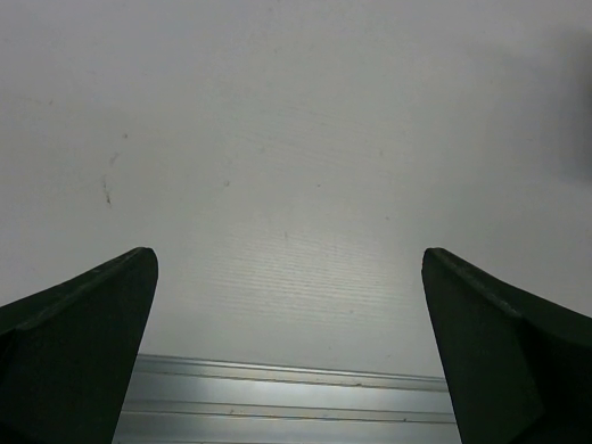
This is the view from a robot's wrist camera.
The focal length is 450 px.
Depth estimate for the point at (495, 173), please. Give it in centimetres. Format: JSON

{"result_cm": 47.5}

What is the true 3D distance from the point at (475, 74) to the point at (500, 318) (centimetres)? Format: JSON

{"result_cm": 47.0}

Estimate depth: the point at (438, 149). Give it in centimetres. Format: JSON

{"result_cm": 45.7}

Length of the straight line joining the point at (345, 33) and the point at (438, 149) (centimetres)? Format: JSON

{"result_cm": 15.3}

